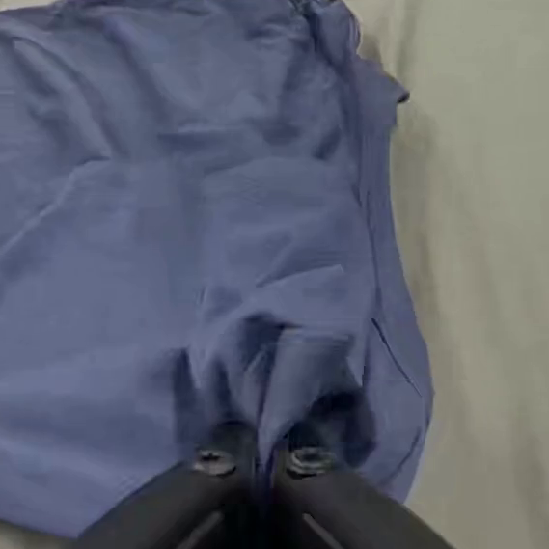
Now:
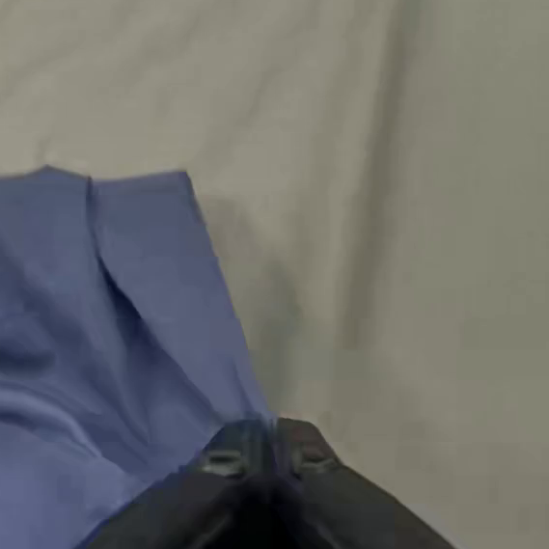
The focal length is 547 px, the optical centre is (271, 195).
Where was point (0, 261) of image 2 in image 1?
[223, 36]
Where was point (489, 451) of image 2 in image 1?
[473, 113]
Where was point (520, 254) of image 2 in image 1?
[483, 58]
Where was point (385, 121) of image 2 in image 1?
[411, 16]
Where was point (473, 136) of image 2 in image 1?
[457, 22]
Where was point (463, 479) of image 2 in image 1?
[462, 120]
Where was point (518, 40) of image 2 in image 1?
out of view
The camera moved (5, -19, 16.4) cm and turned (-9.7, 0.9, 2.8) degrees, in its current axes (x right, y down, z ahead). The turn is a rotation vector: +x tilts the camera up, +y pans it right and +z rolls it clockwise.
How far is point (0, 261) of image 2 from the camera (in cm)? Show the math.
In image 1: (223, 36)
Lens distortion: too large to triangulate
Depth ≈ 17.7 cm
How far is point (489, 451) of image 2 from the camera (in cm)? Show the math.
In image 1: (473, 113)
Lens distortion: too large to triangulate
Depth ≈ 14.9 cm
